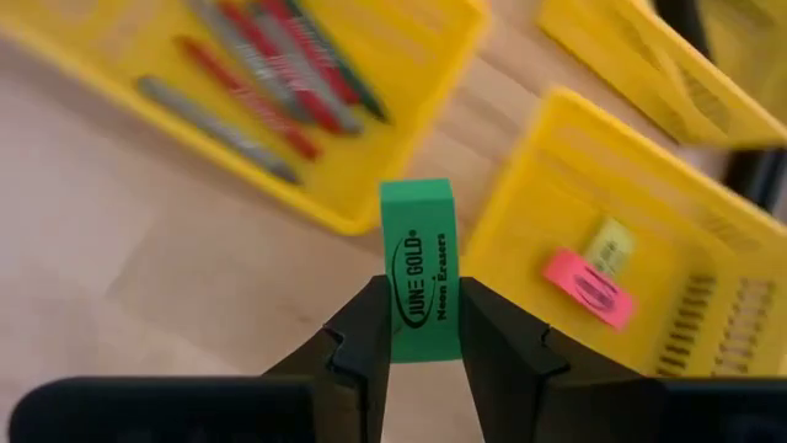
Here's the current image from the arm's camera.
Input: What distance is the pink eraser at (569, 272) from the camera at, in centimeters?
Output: 20.4cm
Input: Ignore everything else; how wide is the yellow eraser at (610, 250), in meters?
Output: 0.023m
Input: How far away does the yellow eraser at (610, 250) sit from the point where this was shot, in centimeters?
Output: 22.0cm
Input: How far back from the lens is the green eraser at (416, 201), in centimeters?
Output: 9.8cm
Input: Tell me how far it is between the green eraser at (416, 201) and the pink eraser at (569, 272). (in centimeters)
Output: 14.0cm
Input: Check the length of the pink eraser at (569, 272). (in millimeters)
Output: 52mm
